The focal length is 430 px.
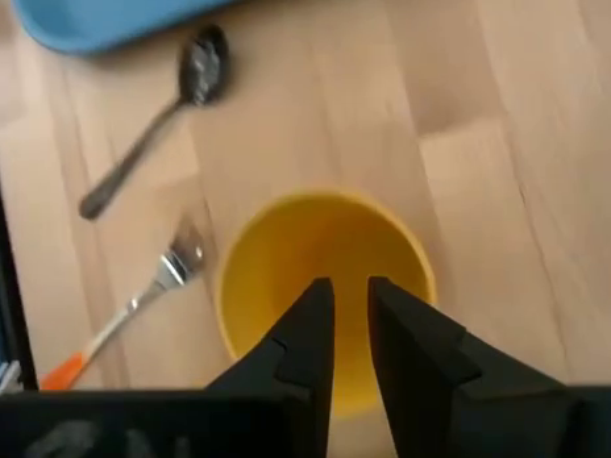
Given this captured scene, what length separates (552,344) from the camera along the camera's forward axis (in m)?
0.220

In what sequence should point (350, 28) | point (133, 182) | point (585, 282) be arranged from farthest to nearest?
point (133, 182) > point (350, 28) > point (585, 282)

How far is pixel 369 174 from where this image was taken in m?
0.252

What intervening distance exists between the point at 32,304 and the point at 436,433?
1.195 ft

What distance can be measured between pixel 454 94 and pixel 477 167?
0.141ft

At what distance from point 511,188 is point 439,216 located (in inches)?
1.58

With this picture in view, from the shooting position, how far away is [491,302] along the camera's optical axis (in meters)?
0.230

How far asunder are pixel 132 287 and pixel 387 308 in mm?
263

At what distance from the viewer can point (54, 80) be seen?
33.3 cm

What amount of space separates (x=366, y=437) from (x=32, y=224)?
0.972 ft

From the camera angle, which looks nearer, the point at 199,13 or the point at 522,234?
the point at 522,234

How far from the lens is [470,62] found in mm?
233

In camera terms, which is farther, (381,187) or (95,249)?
(95,249)

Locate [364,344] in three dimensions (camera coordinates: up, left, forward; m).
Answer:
(-0.059, -0.030, 0.217)

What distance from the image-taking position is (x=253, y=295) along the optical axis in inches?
7.16

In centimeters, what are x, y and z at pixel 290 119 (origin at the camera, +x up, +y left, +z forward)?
(6.9, 0.9, 26.8)

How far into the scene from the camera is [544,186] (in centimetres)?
22.1

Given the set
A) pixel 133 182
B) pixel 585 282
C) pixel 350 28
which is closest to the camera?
pixel 585 282

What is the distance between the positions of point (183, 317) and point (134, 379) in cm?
6.3

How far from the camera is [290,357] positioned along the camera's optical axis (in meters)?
0.066

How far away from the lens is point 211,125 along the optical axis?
0.287 m

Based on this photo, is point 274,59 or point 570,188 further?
point 274,59

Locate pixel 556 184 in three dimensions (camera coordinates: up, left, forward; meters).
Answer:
(0.023, -0.131, 0.219)
